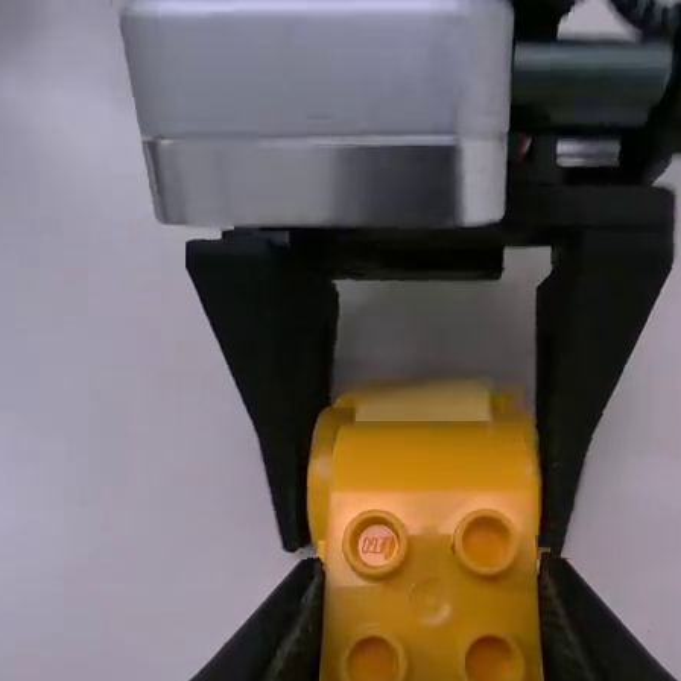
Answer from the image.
Tell me how to nudge the arm so it's aiming right at the yellow block at (x=423, y=485).
Answer: left by 0.002 metres, then up by 0.016 metres
How far forward along the gripper's pointing direction does the yellow block at (x=423, y=485) sit relative to the gripper's fingertips?
Answer: 0.006 metres
